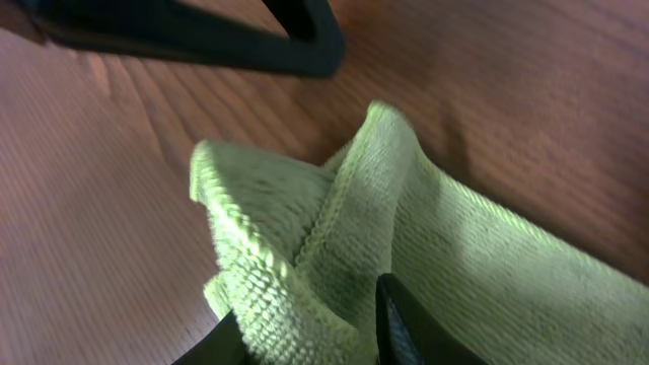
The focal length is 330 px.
In this photo, does the surface at (436,102) lie less than 3 inches from the point the shot was taken from? Write 1 for yes and 0 for no.
0
What depth would a depth sensor at the camera report for the surface at (266,94)?
7.7 inches.
Give me the depth of the surface at (166,249).
7.0 inches.
Where along the depth axis is the surface at (542,83), counting from the camera?
6.2 inches.
Which is the closer of the two, the surface at (70,132) or the surface at (83,33)?
The surface at (83,33).
How far is the surface at (166,249) from the surface at (70,132)?
5.0 inches.
